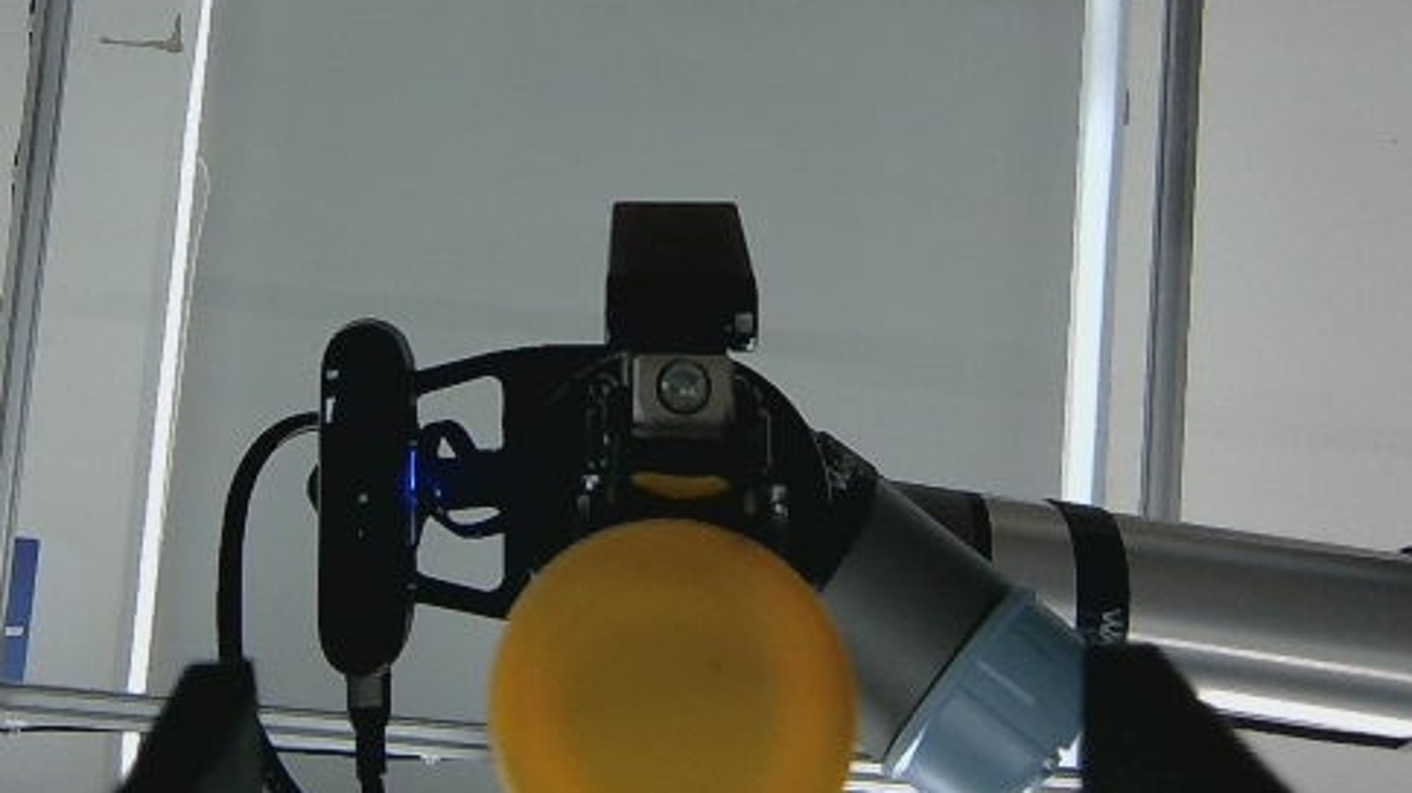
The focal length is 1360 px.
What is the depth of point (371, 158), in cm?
250.5
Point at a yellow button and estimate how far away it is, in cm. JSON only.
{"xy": [669, 674], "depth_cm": 27.0}
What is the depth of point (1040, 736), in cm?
41.6
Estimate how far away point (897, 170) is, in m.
2.479
